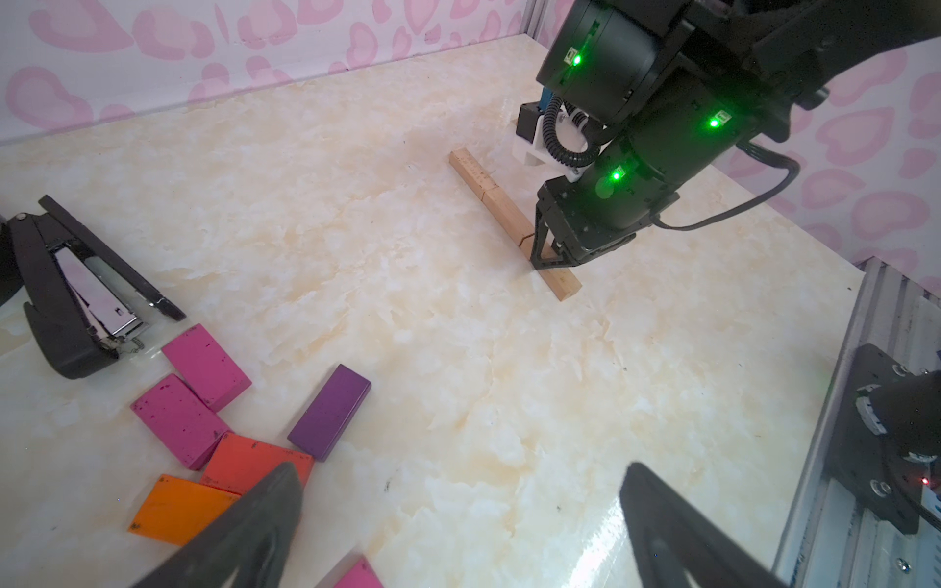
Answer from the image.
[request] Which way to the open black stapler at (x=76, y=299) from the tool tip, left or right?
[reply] Left
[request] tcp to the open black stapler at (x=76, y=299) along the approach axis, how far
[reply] Around 15.0 cm
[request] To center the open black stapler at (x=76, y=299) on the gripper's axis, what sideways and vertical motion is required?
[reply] 28.1 cm left; 2.5 cm down
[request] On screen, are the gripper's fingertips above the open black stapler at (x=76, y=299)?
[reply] No
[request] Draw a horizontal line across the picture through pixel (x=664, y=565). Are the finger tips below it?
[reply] No
